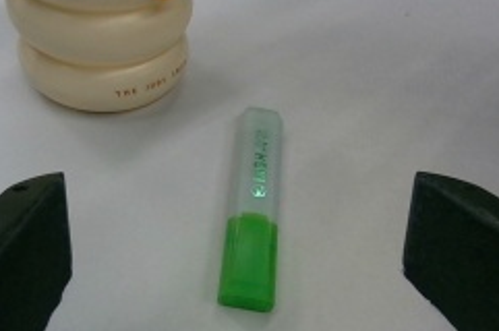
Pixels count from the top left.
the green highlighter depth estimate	0.19 m
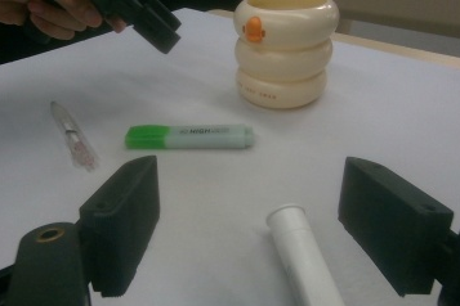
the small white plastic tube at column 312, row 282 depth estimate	0.14 m
